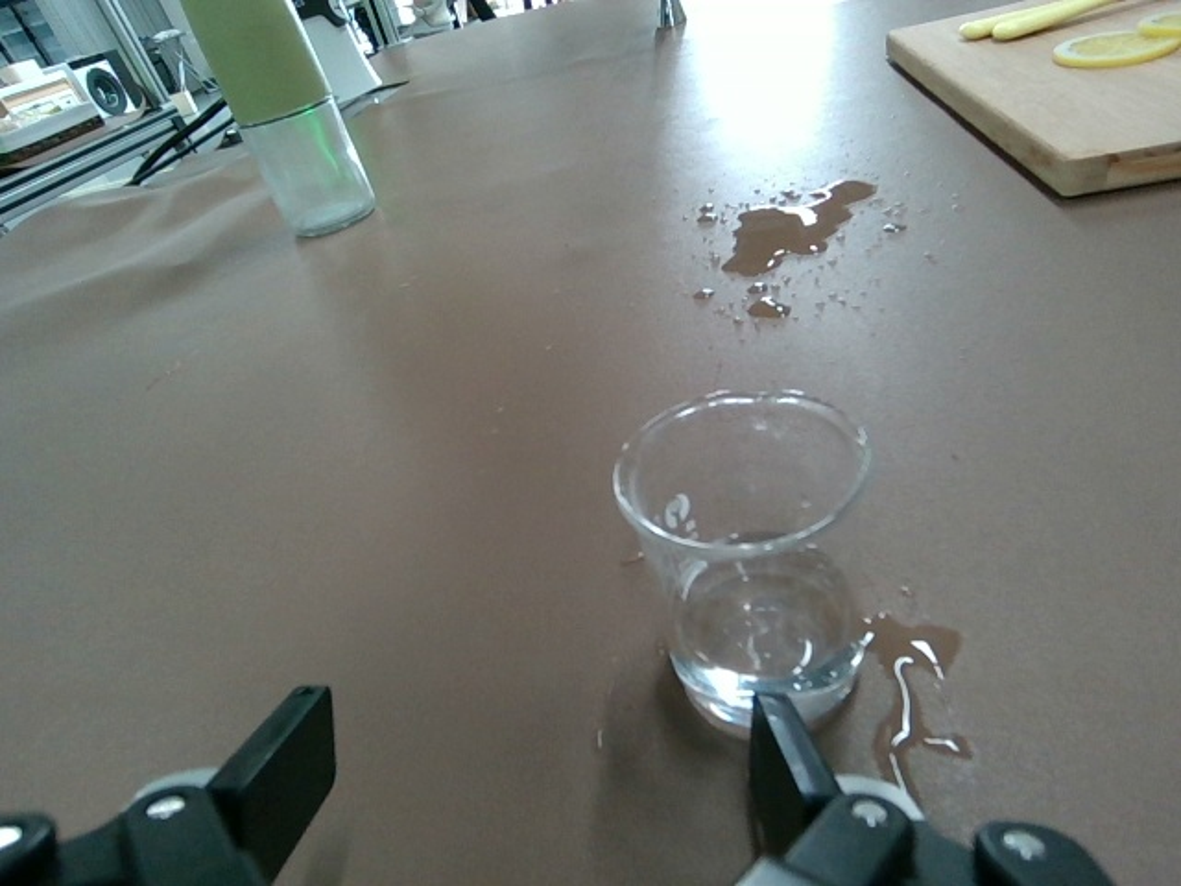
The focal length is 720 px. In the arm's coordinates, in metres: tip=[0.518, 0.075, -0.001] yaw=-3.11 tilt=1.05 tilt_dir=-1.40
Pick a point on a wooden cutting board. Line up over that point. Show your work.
Wooden cutting board: pixel (1089, 130)
Going straight down, the gripper lands at: (558, 725)
Gap right in the image: about 0.248 m
Gap up in the image: about 0.245 m
Image right, in the arm's axes = (cos(yaw), sin(yaw)) = (cos(-3.11), sin(-3.11)) = (-1.000, -0.032)
Image up, in the arm's axes = (-sin(yaw), cos(yaw)) = (0.032, -1.000)
Move = gap right * image right + gap up * image up = 0.248 * (-1.000, -0.032) + 0.245 * (0.032, -1.000) = (-0.240, -0.253) m
Target = tip + move = (0.518, 0.075) + (-0.240, -0.253) = (0.278, -0.178) m
Length of the move = sqrt((-0.240)^2 + (-0.253)^2) = 0.349 m
Lined up already (within 0.02 m)? 0.349 >= 0.02, so no
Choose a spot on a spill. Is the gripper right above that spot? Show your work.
Spill: pixel (905, 646)
Going straight down, the gripper lands at: (558, 725)
Gap right in the image: about 0.082 m
Gap up in the image: about 0.007 m
Image right, in the arm's axes = (cos(yaw), sin(yaw)) = (cos(-3.11), sin(-3.11)) = (-1.000, -0.032)
Image up, in the arm's axes = (-sin(yaw), cos(yaw)) = (0.032, -1.000)
Move = gap right * image right + gap up * image up = 0.082 * (-1.000, -0.032) + 0.007 * (0.032, -1.000) = (-0.082, -0.010) m
Target = tip + move = (0.518, 0.075) + (-0.082, -0.010) = (0.436, 0.065) m
Length of the move = sqrt((-0.082)^2 + (-0.010)^2) = 0.083 m
Lined up (within 0.02 m)? 0.083 >= 0.02, so no
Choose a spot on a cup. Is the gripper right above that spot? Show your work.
Cup: pixel (735, 484)
Going straight down, the gripper lands at: (558, 725)
Gap right in the image: about 0.054 m
Gap up in the image: about 0.073 m
Image right, in the arm's axes = (cos(yaw), sin(yaw)) = (cos(-3.11), sin(-3.11)) = (-1.000, -0.032)
Image up, in the arm's axes = (-sin(yaw), cos(yaw)) = (0.032, -1.000)
Move = gap right * image right + gap up * image up = 0.054 * (-1.000, -0.032) + 0.073 * (0.032, -1.000) = (-0.052, -0.075) m
Target = tip + move = (0.518, 0.075) + (-0.052, -0.075) = (0.466, 0.000) m
Length of the move = sqrt((-0.052)^2 + (-0.075)^2) = 0.091 m
Lined up (within 0.02 m)? 0.091 >= 0.02, so no
